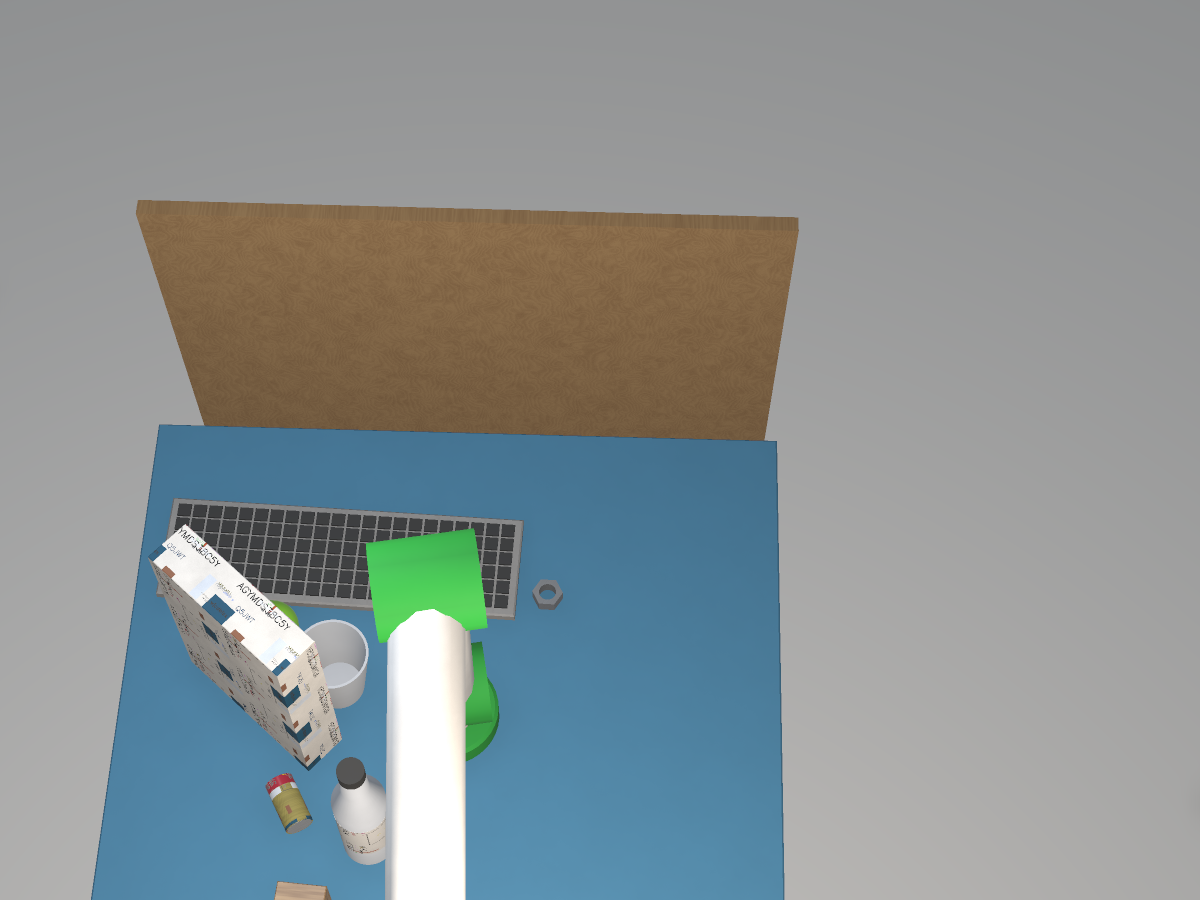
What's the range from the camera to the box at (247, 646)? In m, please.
2.2m
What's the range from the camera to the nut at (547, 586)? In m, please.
2.5m
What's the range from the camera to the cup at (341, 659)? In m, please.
2.5m
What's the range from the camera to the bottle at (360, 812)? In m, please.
2.2m
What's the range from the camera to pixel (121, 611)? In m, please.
3.3m
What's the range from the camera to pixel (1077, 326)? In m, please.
3.6m
